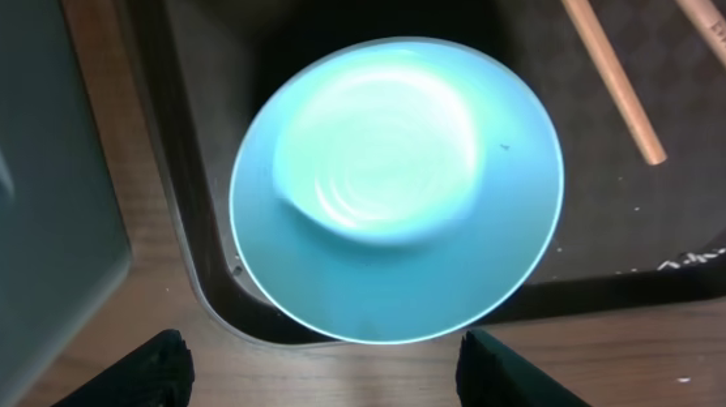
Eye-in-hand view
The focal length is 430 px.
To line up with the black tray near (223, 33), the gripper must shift left.
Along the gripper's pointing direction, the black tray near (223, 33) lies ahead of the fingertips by 11.2 cm.
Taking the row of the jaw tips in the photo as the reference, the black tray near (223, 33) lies above it.
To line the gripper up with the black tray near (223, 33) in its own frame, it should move 3.7 cm left and 5.9 cm up.
